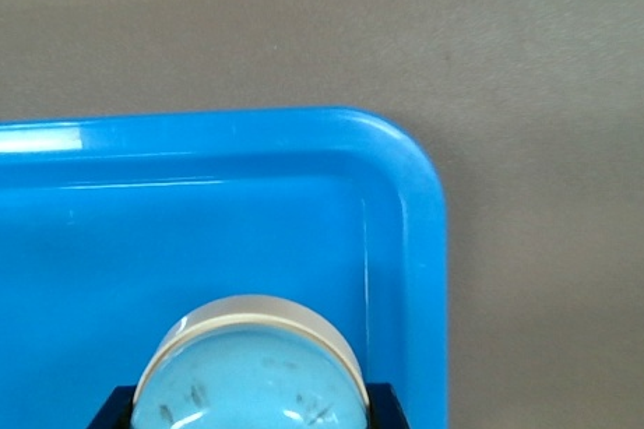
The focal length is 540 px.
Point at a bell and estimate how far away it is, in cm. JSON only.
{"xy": [250, 410], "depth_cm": 11.3}
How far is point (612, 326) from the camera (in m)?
0.21
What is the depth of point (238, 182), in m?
0.21
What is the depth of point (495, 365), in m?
0.21
